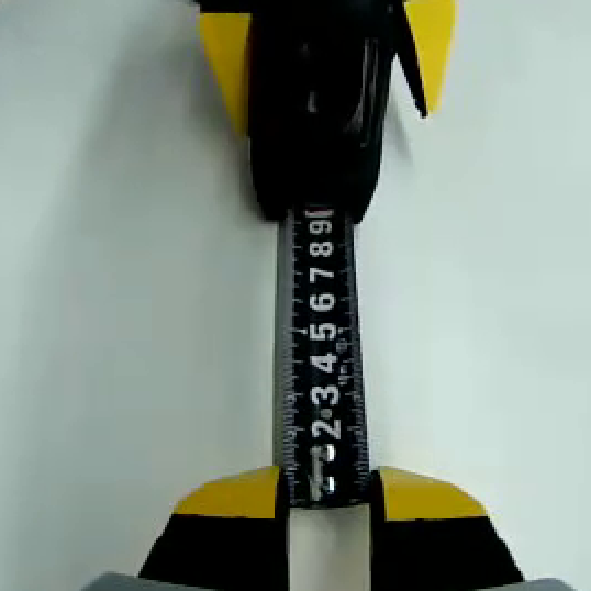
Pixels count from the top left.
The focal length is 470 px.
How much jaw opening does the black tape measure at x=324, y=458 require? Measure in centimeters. 2.3 centimetres
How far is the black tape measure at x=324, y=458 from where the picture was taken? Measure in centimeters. 11.5 centimetres
